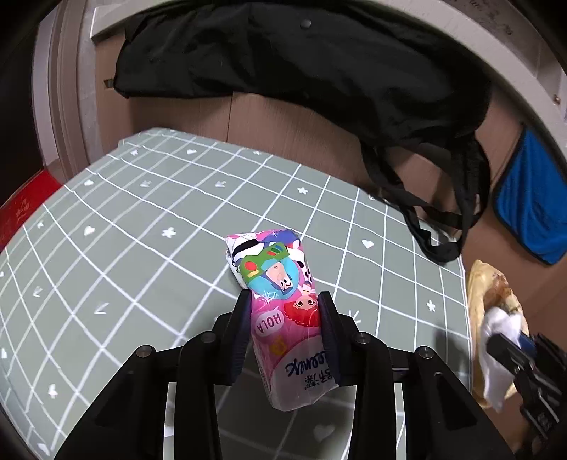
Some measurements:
i need the depth for point x=163, y=93 Answer: I'd say 0.276 m.
So how far is point x=158, y=117 from point x=160, y=166? Answer: The distance is about 0.196 m.
Is point x=234, y=145 nearer the camera than point x=125, y=177, or is it the reverse? Answer: It's point x=125, y=177.
How far away from the viewer does point x=150, y=213 sit? Answer: About 0.205 m from the camera.
Find out if point x=157, y=250 is farther than 0.4 m from the camera
Yes or no? Answer: No
